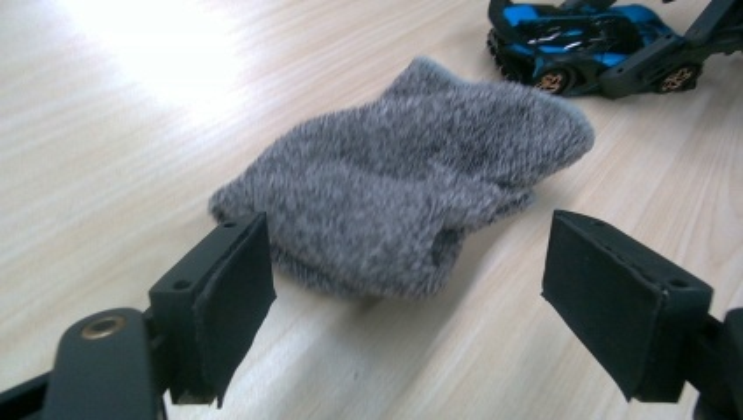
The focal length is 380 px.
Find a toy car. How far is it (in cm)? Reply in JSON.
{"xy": [580, 48], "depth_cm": 22.7}
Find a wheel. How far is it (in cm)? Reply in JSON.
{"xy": [679, 81], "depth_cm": 24.6}
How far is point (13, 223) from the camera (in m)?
0.166
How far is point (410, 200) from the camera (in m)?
0.119
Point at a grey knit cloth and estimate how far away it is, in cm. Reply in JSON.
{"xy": [398, 172], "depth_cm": 15.4}
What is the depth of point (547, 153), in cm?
15.7
